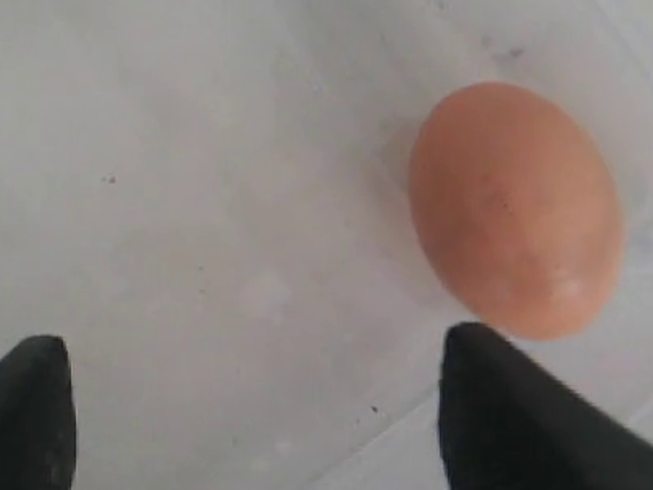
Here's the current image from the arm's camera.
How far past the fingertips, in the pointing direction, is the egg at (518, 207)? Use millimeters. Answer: 50 millimeters
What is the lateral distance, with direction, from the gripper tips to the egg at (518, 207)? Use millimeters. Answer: right: 55 millimeters
